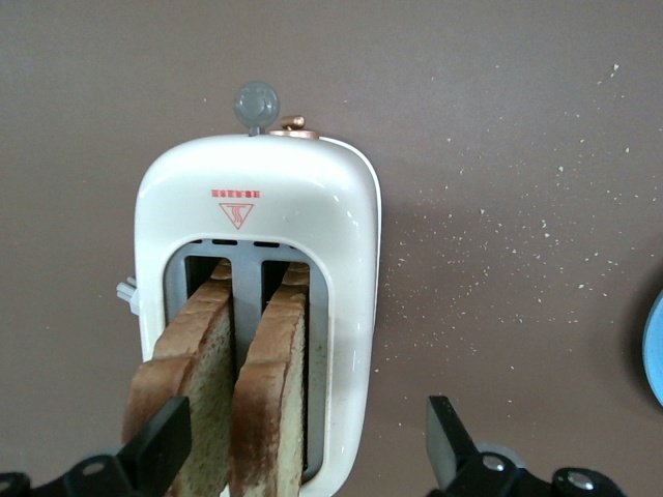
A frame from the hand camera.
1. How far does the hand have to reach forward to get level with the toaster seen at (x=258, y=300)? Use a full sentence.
To be level with the toaster seen at (x=258, y=300), the gripper must still advance 5 centimeters.
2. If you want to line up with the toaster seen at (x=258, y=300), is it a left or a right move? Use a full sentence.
To reach the toaster seen at (x=258, y=300), the hand has to go left.
